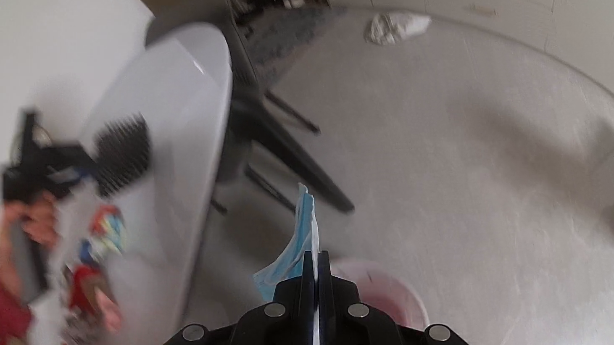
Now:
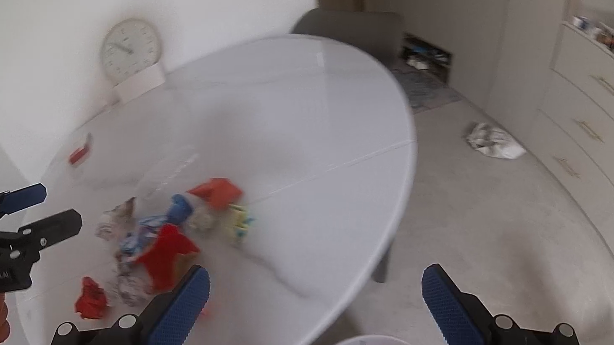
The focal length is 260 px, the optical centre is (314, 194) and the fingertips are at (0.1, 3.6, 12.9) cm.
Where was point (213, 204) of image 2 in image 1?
[97, 230]
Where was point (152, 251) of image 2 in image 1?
[75, 290]
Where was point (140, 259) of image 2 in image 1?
[72, 302]
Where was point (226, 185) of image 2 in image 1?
[101, 210]
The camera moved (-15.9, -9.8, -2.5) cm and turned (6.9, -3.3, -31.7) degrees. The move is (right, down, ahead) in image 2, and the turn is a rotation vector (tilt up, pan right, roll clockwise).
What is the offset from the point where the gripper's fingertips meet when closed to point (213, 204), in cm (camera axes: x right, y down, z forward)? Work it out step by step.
Same point in image 1: (97, 230)
Lens distortion: too large to triangulate
Depth by eye ≈ 34.3 cm
Right of the camera ≈ -14.2 cm
Down from the camera ≈ 1.3 cm
Offset = (right, down, depth) − fingertips = (-14.2, 1.3, 34.3) − (0.1, 3.6, 12.9) = (-14.3, -2.3, 21.4) cm
Between the fingers? no
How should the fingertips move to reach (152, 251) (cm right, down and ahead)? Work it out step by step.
Same point in image 1: (75, 290)
Lens distortion: too large to triangulate
Depth by eye ≈ 27.3 cm
Right of the camera ≈ -20.2 cm
Down from the camera ≈ 7.0 cm
Offset = (right, down, depth) − fingertips = (-20.2, 7.0, 27.3) − (0.1, 3.6, 12.9) = (-20.3, 3.4, 14.4) cm
Between the fingers? no
